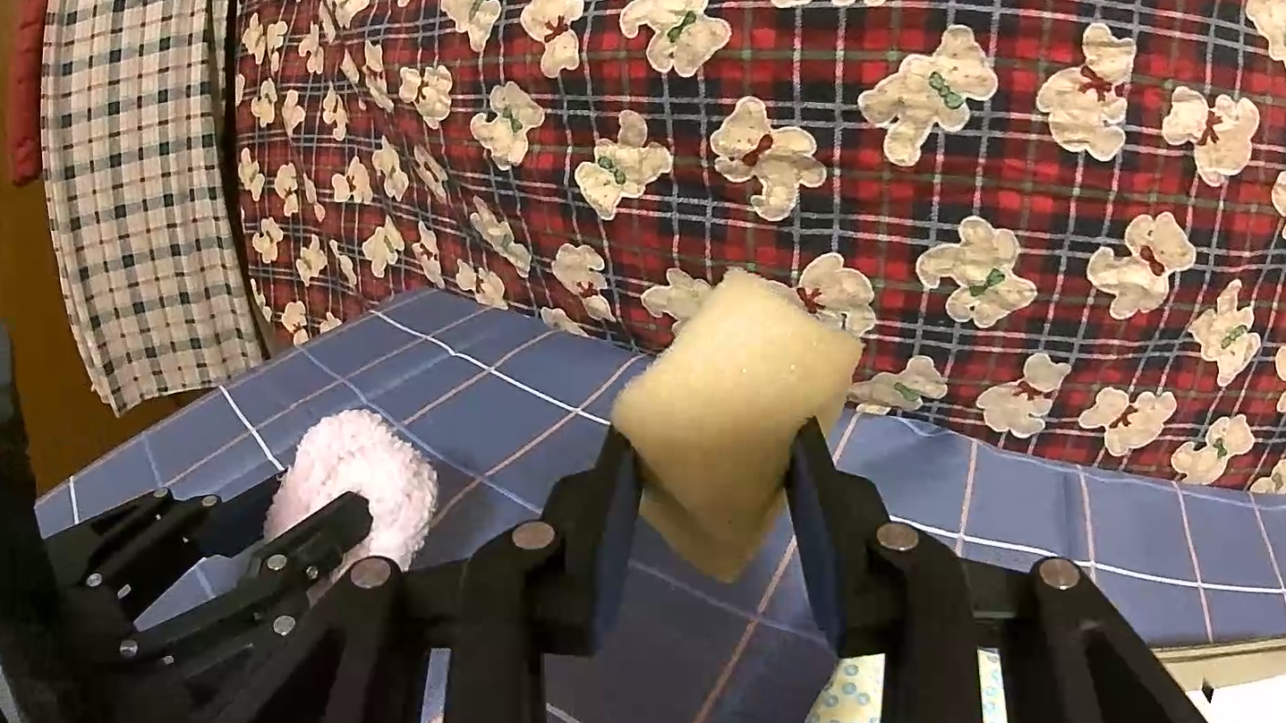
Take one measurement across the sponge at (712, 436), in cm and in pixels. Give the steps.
Real size ≈ 6.3 cm
Edge pixels: (652, 524), (802, 307)
Apparent size = √((802 − 652)² + (524 − 307)²) = 264 px
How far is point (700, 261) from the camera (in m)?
0.370
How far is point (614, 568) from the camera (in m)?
0.080
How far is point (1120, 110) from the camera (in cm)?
22.8
